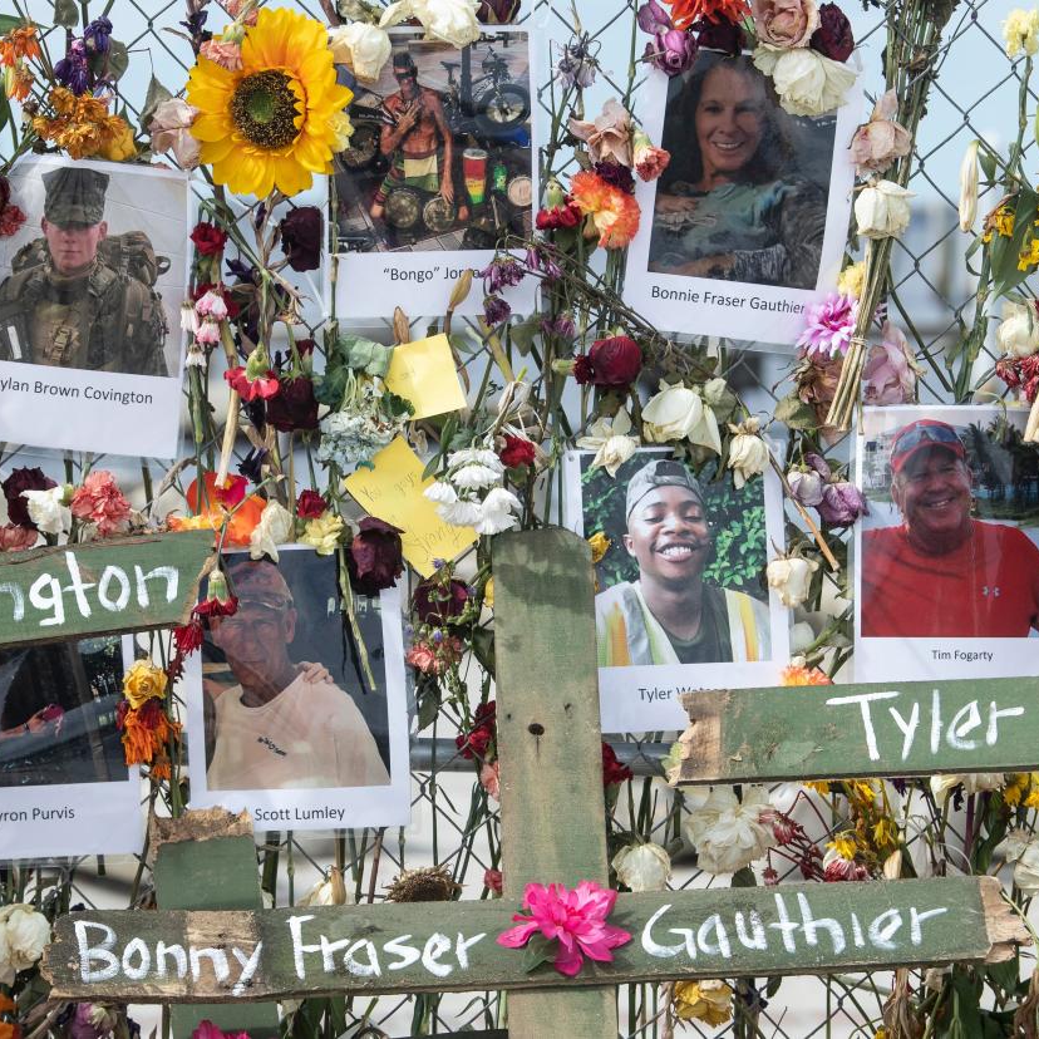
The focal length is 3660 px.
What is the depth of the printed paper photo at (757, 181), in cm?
357.8
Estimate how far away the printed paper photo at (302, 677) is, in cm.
362.3
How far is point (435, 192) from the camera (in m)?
3.570
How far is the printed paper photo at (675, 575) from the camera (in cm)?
361.6
